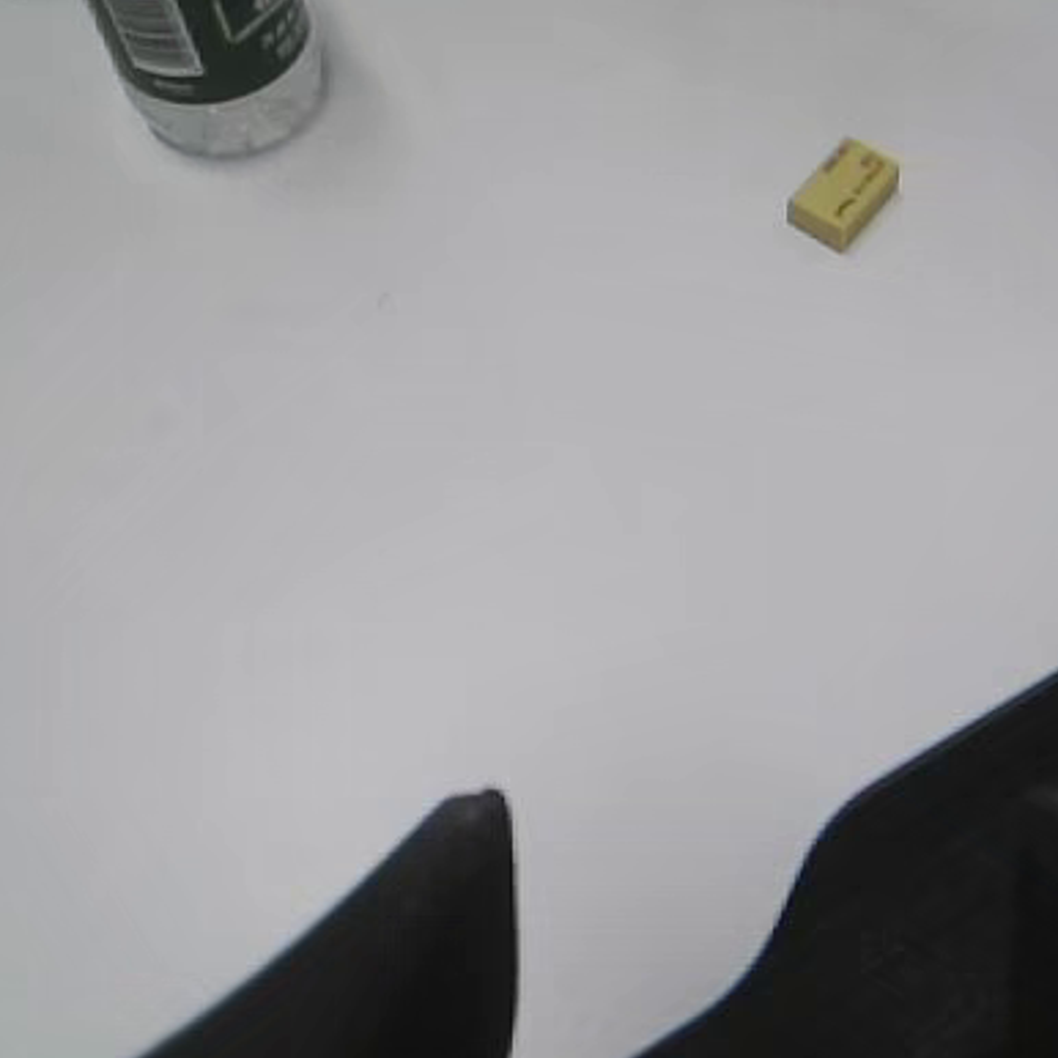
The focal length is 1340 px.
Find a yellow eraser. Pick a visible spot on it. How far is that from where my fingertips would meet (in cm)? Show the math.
Where the fingertips would meet: at (759, 925), depth ≈ 12.0 cm
Yellow eraser: at (853, 182), depth ≈ 40.3 cm
Ahead = object depth - fingertip depth = 40.3 - 12.0 = 28.3 cm
Right of the fingertips ≈ 3.5 cm
Down from the fingertips ≈ -13.8 cm
Distance = √(ahead² + right² + down²) = √(28.3² + 3.5² + (-13.8)²) = 31.7 cm
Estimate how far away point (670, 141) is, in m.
0.42
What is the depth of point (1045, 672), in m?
0.34
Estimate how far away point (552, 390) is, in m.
0.38
